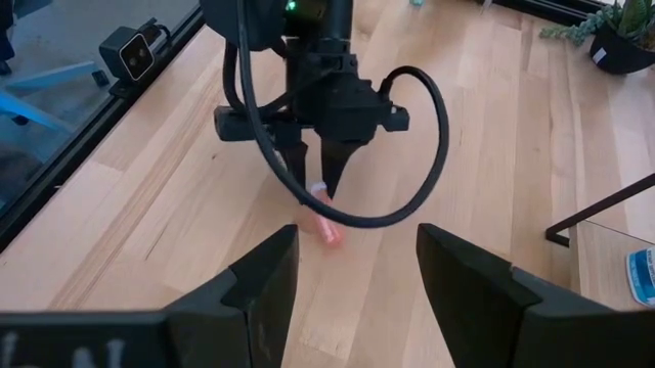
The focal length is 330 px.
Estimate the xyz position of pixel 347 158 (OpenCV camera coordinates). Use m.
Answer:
(0.021, -0.022, 0.323)

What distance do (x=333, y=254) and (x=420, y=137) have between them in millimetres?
196

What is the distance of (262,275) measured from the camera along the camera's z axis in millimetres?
70

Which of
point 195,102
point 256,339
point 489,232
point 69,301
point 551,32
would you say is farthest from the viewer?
point 551,32

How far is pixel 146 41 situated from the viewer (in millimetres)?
404

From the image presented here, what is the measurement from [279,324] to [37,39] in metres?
2.025

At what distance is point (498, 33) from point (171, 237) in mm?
595

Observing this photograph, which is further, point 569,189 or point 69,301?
point 569,189

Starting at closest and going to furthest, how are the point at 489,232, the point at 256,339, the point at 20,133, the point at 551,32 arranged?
the point at 256,339, the point at 489,232, the point at 551,32, the point at 20,133

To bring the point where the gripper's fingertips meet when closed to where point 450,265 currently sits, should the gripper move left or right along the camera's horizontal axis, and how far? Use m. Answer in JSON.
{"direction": "right", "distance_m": 0.021}

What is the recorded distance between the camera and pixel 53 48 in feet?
4.830

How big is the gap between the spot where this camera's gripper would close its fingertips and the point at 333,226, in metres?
0.241

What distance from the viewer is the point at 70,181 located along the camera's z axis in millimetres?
344

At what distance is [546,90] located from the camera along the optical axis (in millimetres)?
505

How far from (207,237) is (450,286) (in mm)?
292

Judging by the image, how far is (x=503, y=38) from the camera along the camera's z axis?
1.823ft

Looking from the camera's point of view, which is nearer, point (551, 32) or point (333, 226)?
point (333, 226)

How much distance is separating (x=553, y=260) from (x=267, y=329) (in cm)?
40.0

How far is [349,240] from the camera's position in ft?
1.139

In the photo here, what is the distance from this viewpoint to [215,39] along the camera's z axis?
47.2 centimetres

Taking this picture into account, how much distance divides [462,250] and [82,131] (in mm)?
429

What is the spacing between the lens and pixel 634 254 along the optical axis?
31.5 cm

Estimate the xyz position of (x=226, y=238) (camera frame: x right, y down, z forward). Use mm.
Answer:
(-99, 58, 333)

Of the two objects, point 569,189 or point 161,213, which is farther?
point 569,189

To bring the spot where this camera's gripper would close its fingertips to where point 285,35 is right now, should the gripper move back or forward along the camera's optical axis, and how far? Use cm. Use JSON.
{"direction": "forward", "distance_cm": 14.7}

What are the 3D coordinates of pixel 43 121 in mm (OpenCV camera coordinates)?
(-1032, -221, 1198)

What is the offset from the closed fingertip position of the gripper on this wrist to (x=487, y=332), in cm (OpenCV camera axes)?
(2.3, 1.2, -4.2)
